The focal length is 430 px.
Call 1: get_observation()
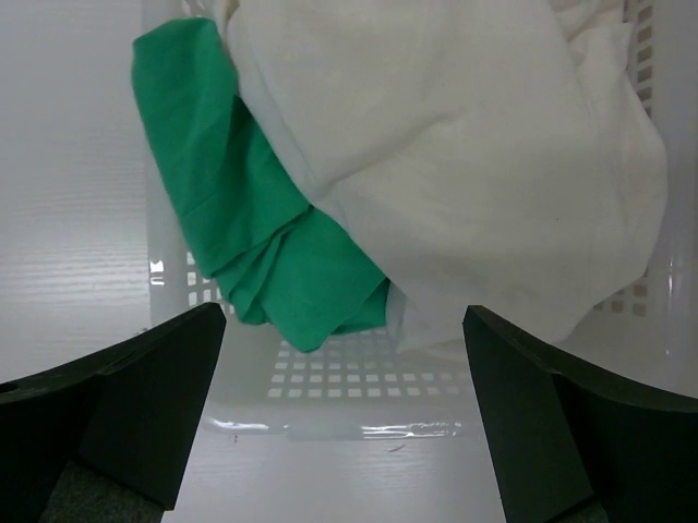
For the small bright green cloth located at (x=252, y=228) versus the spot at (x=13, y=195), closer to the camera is the small bright green cloth located at (x=252, y=228).
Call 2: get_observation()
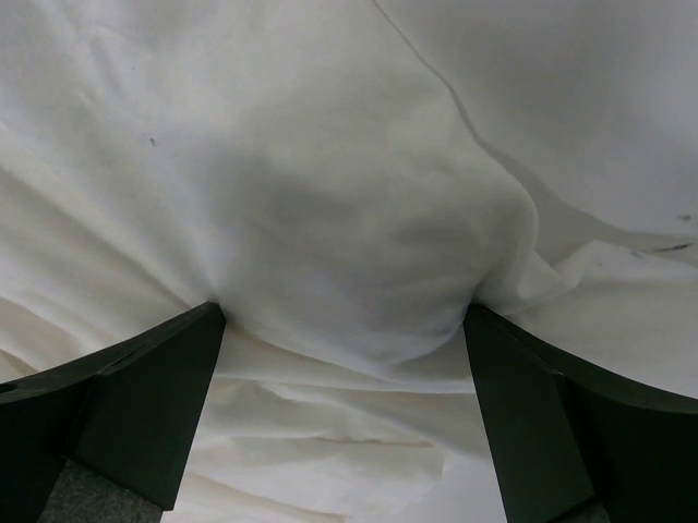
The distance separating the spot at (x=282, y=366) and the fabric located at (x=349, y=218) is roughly 6.6 centimeters.
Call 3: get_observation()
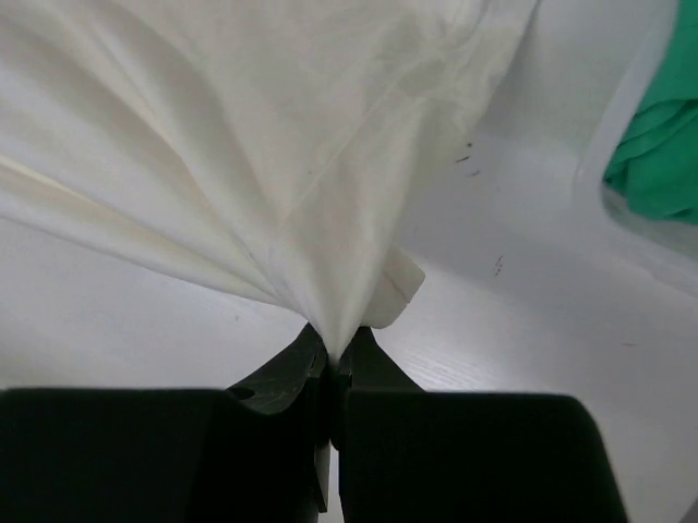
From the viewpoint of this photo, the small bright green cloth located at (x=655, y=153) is 24.6 centimeters away.
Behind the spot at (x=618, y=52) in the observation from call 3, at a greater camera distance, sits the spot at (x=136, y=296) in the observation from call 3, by 10.3 centimeters.
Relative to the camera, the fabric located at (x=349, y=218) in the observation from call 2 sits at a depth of 12.4 centimeters.
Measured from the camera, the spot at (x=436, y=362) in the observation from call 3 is 36.5 centimeters away.
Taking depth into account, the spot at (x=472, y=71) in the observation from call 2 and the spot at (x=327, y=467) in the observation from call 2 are 17.3 centimeters apart.
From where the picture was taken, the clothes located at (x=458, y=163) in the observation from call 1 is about 19.2 centimeters away.
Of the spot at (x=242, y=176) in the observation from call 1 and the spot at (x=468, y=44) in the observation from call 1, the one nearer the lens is the spot at (x=468, y=44) in the observation from call 1.
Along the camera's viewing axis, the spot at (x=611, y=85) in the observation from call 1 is 20.3 centimeters out.
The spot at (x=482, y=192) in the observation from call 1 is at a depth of 19.5 centimeters.
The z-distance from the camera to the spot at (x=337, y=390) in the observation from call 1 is 22.3 centimeters.
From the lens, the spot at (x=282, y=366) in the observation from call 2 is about 15.8 centimeters away.
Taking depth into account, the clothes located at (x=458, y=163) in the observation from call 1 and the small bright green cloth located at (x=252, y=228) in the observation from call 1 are 10.5 centimeters apart.
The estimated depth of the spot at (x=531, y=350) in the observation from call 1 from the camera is 9.9 centimeters.
